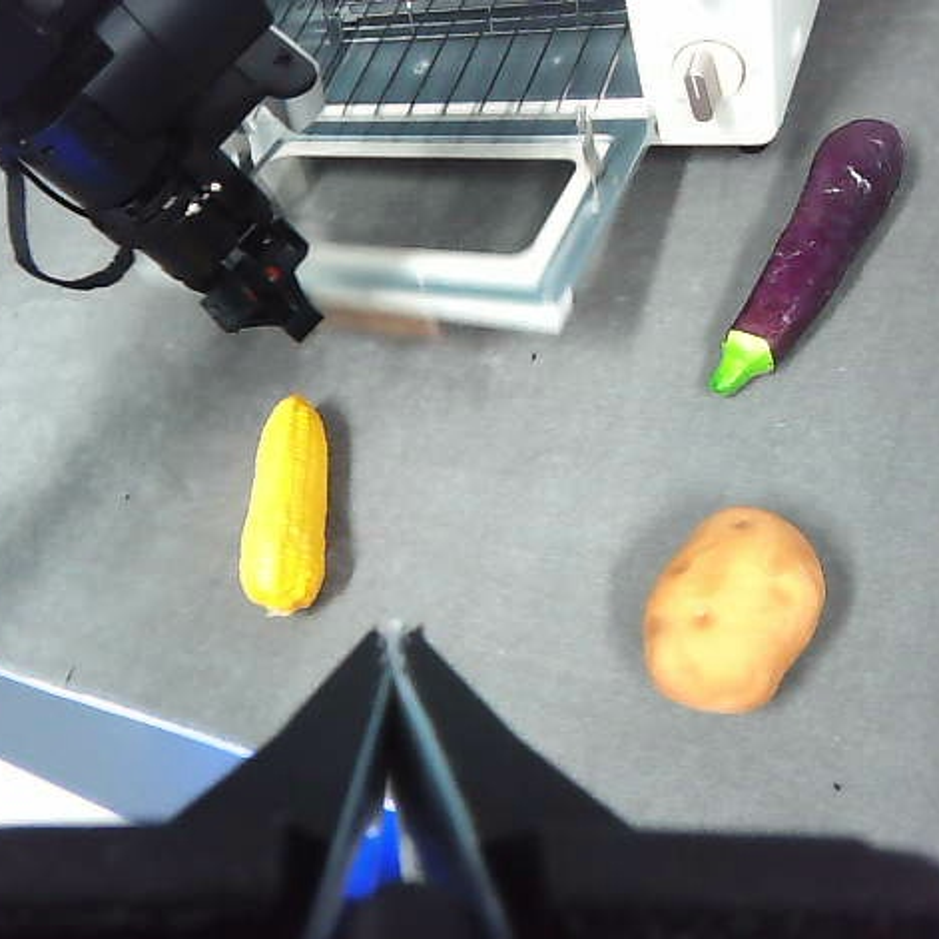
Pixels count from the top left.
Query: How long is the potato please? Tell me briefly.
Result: The real-world length of the potato comes to approximately 9.0 cm.
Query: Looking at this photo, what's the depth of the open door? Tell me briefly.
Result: The camera is separated from the open door by 60.8 cm.
